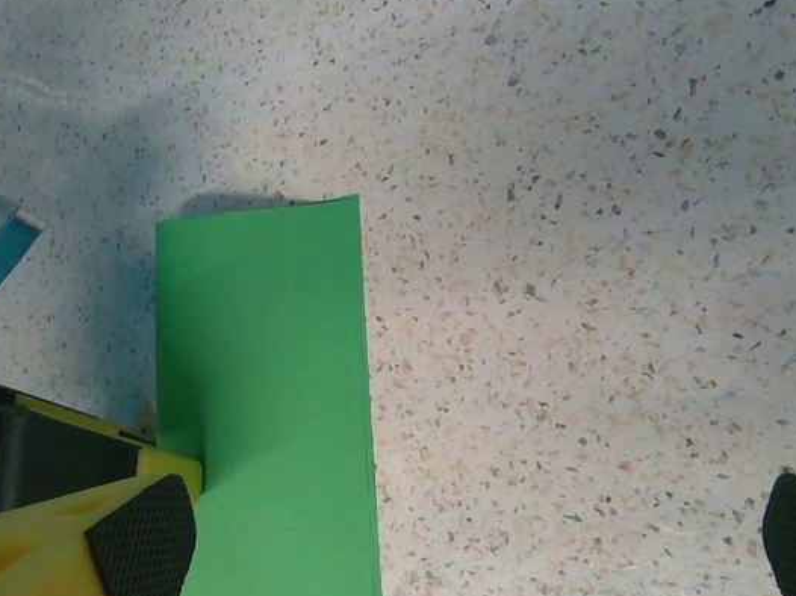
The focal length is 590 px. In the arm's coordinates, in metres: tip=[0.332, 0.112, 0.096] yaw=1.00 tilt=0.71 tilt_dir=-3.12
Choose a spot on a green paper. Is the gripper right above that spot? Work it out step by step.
Green paper: pixel (262, 359)
Spot straight below the gripper: (607, 435)
Gap right in the image ≈ -0.132 m
Gap up in the image ≈ 0.022 m
Image right, in the arm's axes = (cos(yaw), sin(yaw)) = (cos(1.00), sin(1.00)) = (0.540, 0.841)
Image up, in the arm's axes = (-sin(yaw), cos(yaw)) = (-0.841, 0.540)
Move = gap right × image right + gap up × image up = -0.132 × (0.540, 0.841) + 0.022 × (-0.841, 0.540) = (-0.090, -0.099) m
Target = tip + move = (0.332, 0.112) + (-0.090, -0.099) = (0.242, 0.013) m
Distance to move = √((-0.090)² + (-0.099)²) = 0.134 m
Lined up (within 0.02 m)? 0.134 ≥ 0.02, so no
